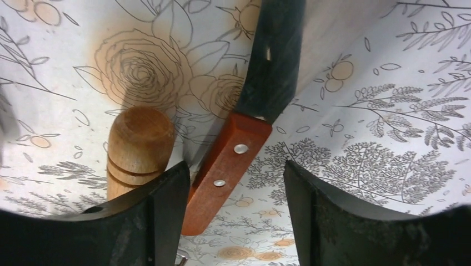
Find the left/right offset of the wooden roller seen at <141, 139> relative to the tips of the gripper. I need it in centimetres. Left 4.0 cm.
